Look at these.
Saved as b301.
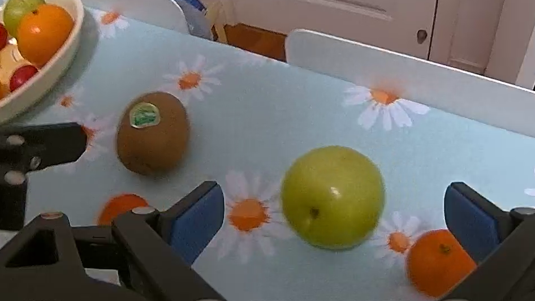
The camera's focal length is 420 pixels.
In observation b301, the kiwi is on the left.
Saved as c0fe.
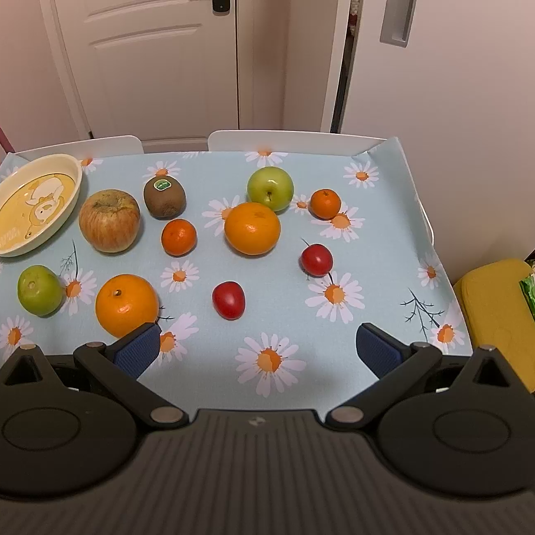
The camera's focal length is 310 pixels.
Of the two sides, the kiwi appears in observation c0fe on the left.
